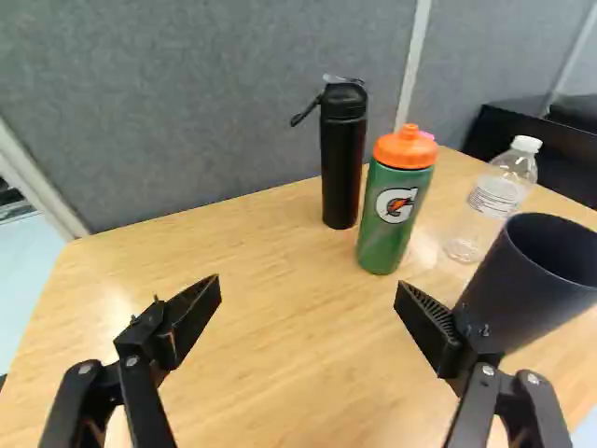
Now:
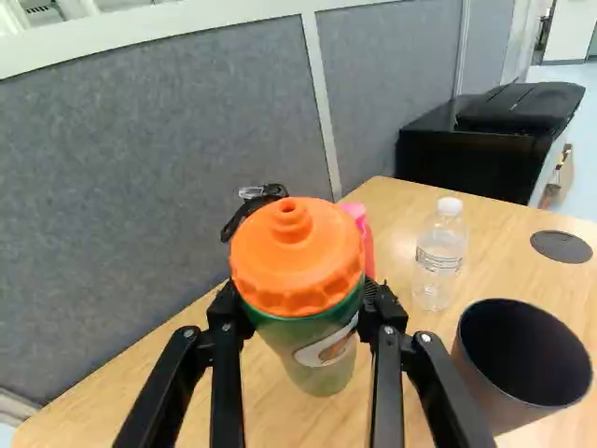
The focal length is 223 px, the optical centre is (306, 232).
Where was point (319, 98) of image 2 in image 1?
[415, 35]
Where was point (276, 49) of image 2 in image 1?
out of view
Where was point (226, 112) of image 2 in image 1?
[323, 15]
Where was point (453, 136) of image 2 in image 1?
[539, 125]
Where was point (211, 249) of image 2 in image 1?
[264, 154]
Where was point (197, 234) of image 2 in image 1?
[258, 133]
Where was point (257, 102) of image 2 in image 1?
[355, 15]
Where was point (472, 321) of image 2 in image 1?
[514, 235]
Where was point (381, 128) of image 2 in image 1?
[465, 95]
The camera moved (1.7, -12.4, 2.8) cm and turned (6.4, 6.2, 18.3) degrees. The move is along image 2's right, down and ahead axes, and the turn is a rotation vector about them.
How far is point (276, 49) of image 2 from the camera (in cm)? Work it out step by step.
Match in image 1: out of view, so can't triangulate
Depth by eye ~ 47.6 cm
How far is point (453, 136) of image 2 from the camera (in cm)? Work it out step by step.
Match in image 1: (539, 125)
Lens distortion: too large to triangulate
Depth by eye ~ 72.5 cm
